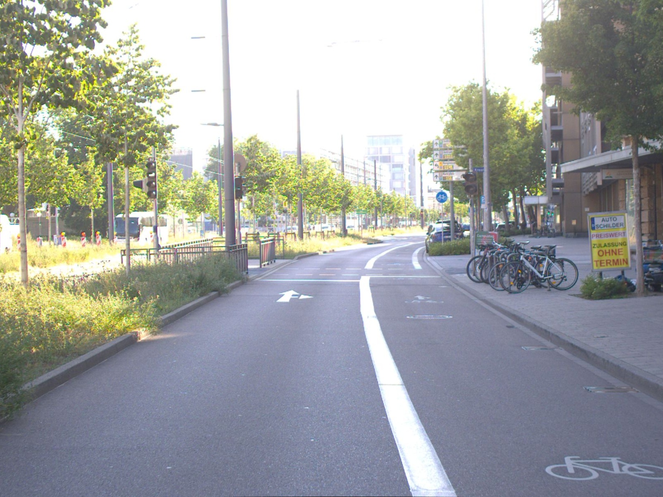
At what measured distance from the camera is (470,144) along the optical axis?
2911 inches

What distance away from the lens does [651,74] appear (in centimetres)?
2657

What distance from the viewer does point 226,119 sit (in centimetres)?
4270

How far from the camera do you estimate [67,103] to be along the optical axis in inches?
763

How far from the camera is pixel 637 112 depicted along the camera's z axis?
26.9 m

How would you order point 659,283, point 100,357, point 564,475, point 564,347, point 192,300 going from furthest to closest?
point 659,283, point 192,300, point 564,347, point 100,357, point 564,475

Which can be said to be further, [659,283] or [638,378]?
[659,283]

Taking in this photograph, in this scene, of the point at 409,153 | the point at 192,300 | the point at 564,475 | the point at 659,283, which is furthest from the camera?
the point at 409,153

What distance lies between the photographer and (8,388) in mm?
10487

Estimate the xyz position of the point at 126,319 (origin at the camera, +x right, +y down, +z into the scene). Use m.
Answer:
(-2.66, 0.91, 18.44)

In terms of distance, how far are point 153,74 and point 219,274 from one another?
4.37 metres

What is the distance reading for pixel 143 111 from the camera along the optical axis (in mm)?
29056

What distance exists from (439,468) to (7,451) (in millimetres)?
2899

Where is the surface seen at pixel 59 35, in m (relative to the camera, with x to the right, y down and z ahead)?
(-3.69, -2.87, 19.26)

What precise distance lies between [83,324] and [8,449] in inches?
339

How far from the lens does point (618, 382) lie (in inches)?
569

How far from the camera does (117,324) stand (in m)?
18.4

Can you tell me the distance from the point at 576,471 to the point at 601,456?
78 centimetres

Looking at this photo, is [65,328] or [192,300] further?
[192,300]

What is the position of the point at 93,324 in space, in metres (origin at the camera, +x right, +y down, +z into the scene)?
(-3.05, 0.96, 18.19)

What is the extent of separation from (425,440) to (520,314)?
1423cm

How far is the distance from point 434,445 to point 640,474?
1.71 meters
